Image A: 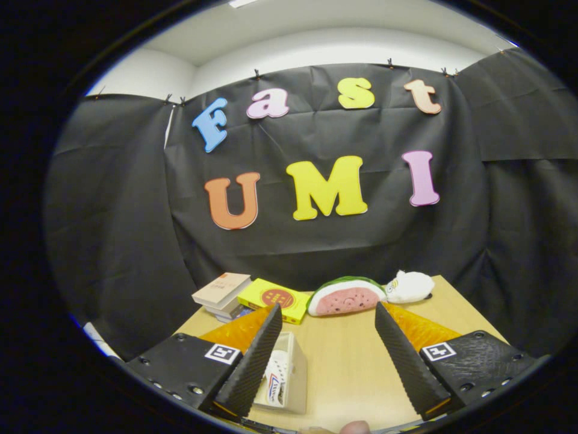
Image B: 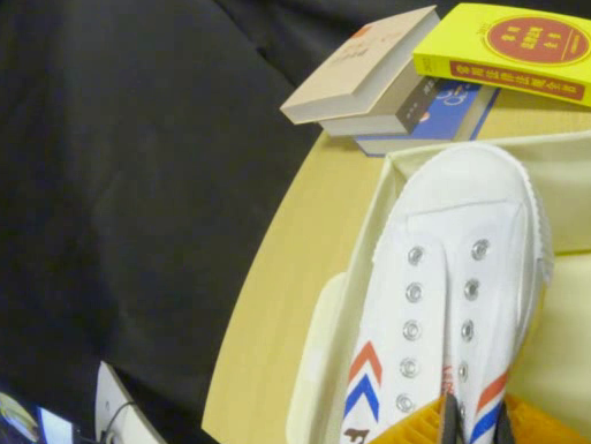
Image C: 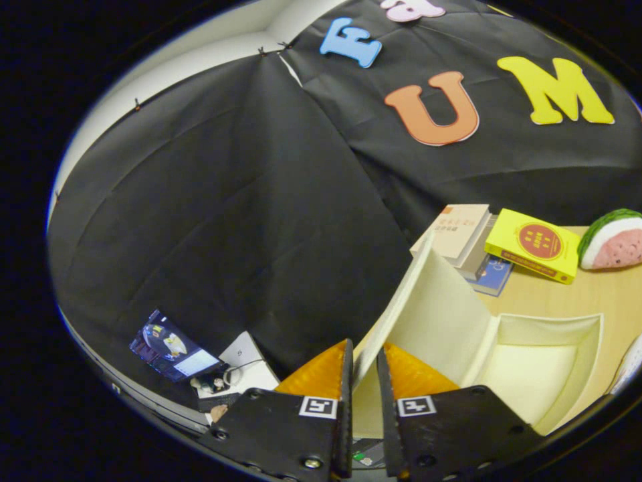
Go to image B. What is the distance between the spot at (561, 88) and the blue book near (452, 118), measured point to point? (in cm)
13.6
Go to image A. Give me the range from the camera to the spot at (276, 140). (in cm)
91.2
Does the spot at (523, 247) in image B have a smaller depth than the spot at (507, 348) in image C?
yes
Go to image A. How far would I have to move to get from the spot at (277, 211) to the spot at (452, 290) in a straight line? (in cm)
90.8
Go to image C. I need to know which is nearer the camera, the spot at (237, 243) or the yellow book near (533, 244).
yellow book near (533, 244)
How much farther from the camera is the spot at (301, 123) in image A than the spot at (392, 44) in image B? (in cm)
42.0
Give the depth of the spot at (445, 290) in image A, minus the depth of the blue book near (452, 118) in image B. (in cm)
14.8
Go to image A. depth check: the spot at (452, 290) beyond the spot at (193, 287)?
no
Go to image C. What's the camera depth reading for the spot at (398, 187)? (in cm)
89.2
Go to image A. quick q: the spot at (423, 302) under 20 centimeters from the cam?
no
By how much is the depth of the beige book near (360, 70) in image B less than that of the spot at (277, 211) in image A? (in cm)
51.3
